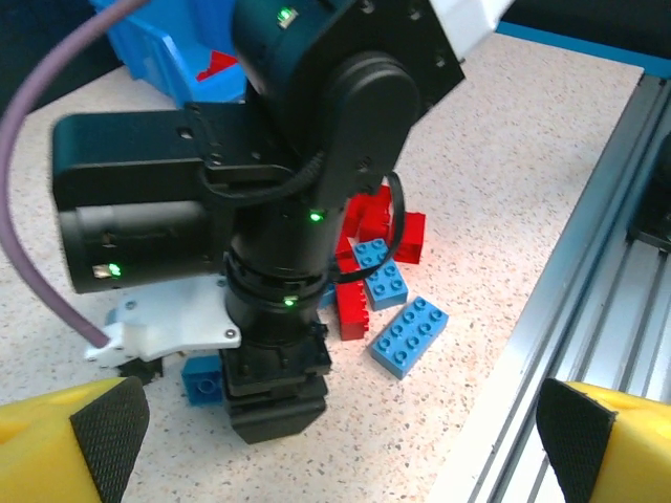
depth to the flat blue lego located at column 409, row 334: 329 mm.
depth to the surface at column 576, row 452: 79 mm.
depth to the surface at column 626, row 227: 412 mm.
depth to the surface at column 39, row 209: 468 mm.
